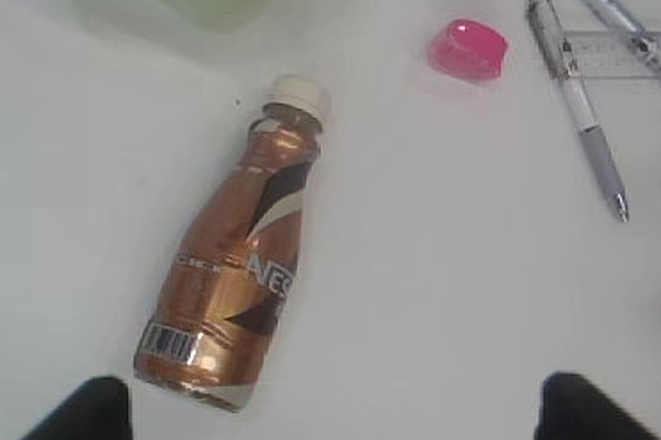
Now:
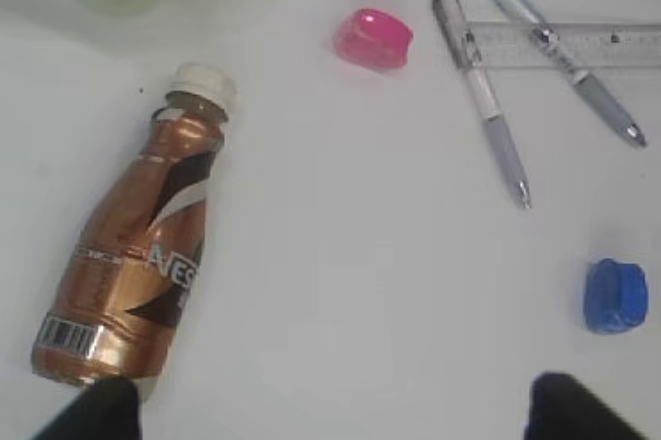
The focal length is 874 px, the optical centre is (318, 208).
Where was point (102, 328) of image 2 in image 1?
[201, 335]
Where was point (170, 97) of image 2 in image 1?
[267, 108]
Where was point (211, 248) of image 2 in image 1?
[306, 258]
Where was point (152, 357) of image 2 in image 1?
[249, 364]
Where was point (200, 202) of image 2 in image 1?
[296, 212]
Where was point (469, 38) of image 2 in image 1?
[565, 47]
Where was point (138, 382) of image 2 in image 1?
[236, 389]
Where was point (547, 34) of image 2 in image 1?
[646, 43]
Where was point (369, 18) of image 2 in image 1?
[463, 29]
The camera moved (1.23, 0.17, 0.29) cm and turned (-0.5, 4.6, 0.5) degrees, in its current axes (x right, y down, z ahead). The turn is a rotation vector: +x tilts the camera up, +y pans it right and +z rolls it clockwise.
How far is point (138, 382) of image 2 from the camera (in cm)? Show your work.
Same point in image 1: (236, 389)
Lens distortion: small
Without the rotation = (236, 389) rotated by (0.5, -4.6, -0.5) degrees = (166, 384)
Shift in x = 166 - 138 = 28 px
Pixels from centre = 166 - 318 = -152 px
Depth = (focal length * move right - pixels from centre * move ahead) / shift = (874 * 1.23 - (-152) * 0.29) / 28 = (1075.02 - (-44.08)) / 28 = 1119.1 / 28 = 40.0 cm
